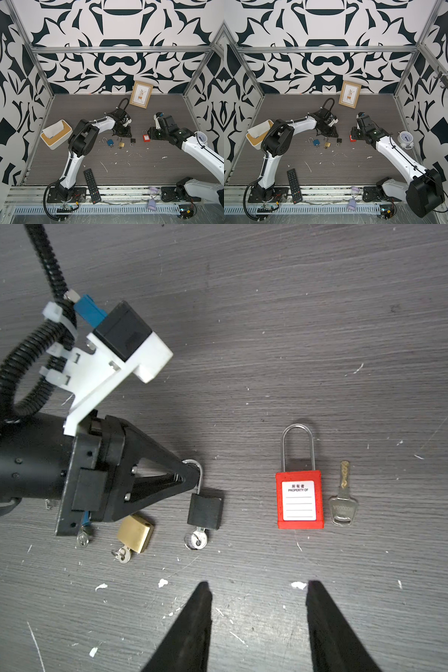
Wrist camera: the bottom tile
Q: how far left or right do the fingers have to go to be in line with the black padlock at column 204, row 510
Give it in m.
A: left by 0.051m
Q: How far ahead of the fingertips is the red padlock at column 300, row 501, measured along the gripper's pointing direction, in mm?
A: 108mm
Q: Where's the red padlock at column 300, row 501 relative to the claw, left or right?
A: right
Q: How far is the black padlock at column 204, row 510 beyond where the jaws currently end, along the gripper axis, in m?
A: 0.130m
